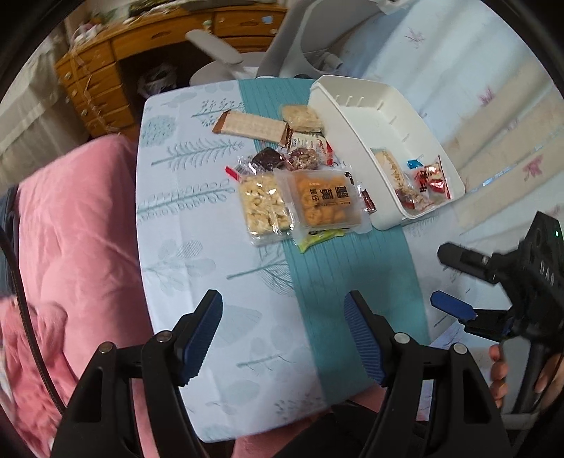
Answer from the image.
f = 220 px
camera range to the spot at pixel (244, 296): 275 millimeters
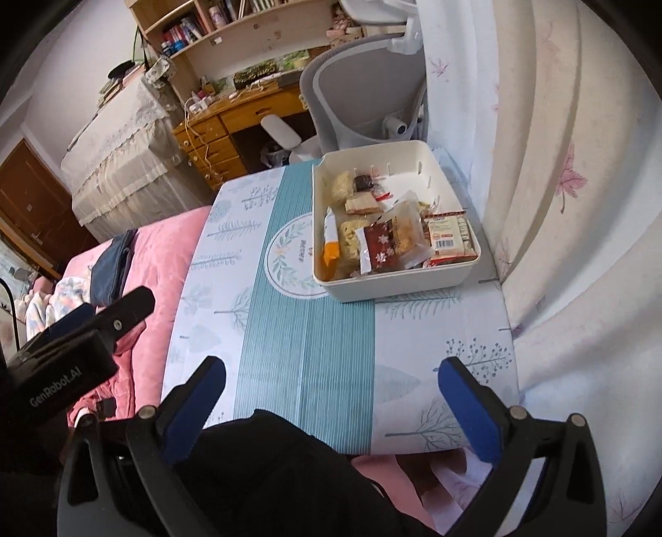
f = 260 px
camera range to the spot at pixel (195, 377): 89 millimeters
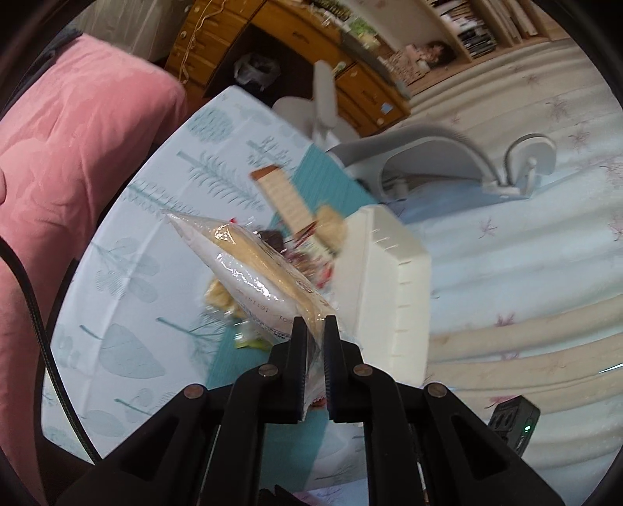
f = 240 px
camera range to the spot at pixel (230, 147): 343 millimeters
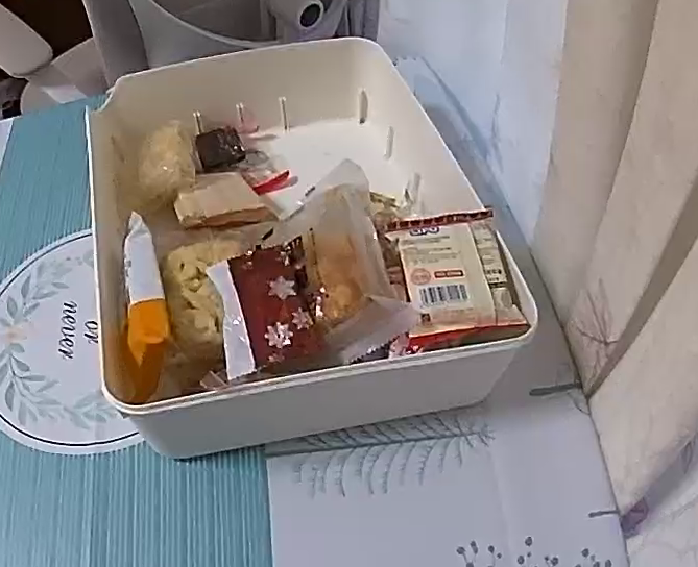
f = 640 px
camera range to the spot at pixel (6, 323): 437 millimeters
